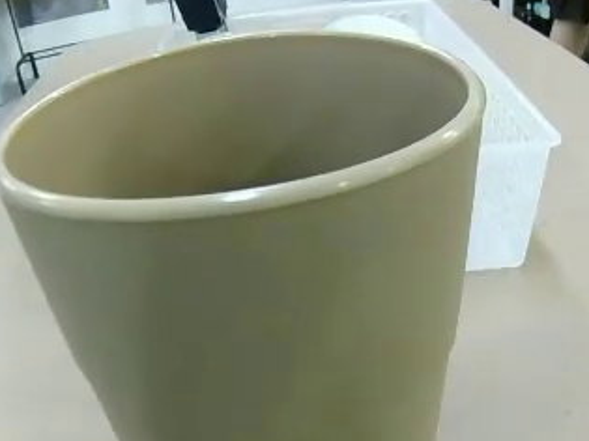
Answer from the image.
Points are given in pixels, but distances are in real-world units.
distance between the spot at pixel (264, 159) and the spot at pixel (378, 8)	411mm
true distance the spot at pixel (272, 129) to the spot at pixel (21, 413)	200mm
the spot at pixel (466, 96) depth estimate	110mm
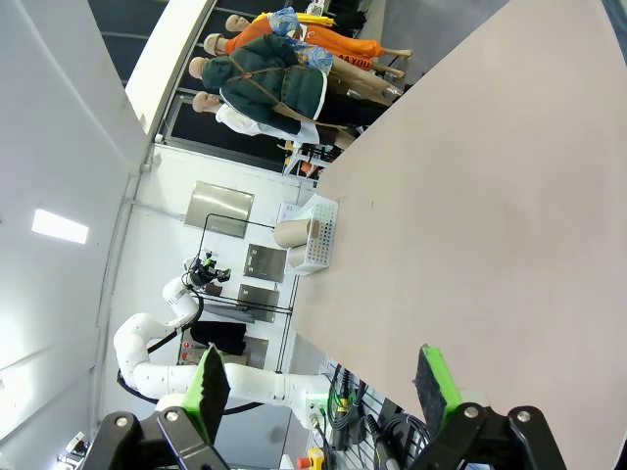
distance between the spot at pixel (100, 224) and the spot at pixel (182, 221)	1161mm
true distance the spot at pixel (139, 219) to the spot at pixel (302, 358)	2613mm
the spot at pixel (139, 219) depth estimate	4078mm
